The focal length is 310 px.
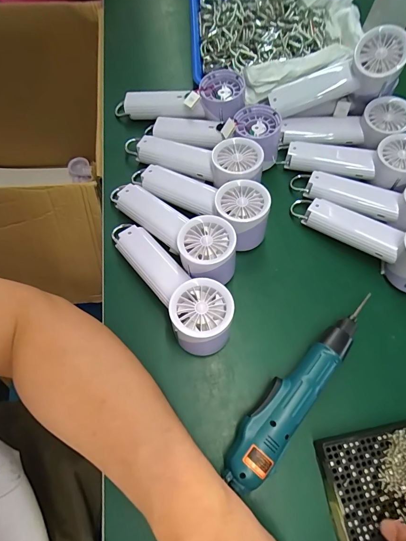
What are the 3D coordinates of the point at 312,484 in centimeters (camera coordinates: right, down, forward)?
(11.0, 21.5, 30.9)

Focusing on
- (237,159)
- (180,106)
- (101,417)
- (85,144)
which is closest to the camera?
(101,417)

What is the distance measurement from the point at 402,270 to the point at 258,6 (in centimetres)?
50.6

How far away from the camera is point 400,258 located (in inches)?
13.84

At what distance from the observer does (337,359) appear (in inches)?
12.69

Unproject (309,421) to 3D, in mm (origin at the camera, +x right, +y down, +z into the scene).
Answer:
(113, 160, 327)

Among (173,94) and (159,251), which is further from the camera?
(173,94)

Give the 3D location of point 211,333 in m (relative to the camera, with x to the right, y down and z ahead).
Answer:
(0.008, 0.059, 0.290)

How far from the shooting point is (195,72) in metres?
0.49

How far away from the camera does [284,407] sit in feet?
0.97

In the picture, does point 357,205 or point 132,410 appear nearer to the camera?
point 132,410

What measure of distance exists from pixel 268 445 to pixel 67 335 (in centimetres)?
20.9

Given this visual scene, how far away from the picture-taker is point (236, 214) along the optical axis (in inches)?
13.92

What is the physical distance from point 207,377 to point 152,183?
0.815 ft

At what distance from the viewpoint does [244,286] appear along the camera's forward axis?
0.38 m

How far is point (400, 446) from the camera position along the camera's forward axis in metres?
0.30

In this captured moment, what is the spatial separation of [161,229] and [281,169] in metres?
0.21

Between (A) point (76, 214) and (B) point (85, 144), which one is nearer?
(A) point (76, 214)

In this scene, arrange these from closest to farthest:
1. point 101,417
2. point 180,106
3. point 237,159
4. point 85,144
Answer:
point 101,417
point 237,159
point 180,106
point 85,144

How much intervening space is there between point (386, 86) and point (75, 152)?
87.3 cm

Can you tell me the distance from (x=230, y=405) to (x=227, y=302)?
0.11 m

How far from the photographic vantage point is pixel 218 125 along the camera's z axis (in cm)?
43.3

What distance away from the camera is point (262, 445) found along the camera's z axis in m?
0.28
